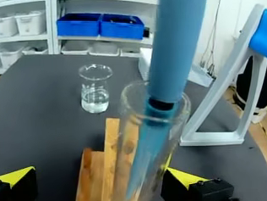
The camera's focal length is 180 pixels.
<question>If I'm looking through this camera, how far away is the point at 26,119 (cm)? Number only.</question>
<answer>31.1</answer>
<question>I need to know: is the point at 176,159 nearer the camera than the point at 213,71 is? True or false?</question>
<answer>True</answer>
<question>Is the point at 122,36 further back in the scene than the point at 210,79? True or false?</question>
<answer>True</answer>
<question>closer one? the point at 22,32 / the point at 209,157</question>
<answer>point at 209,157</answer>
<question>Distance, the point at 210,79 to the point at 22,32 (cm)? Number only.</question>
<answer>182.2</answer>
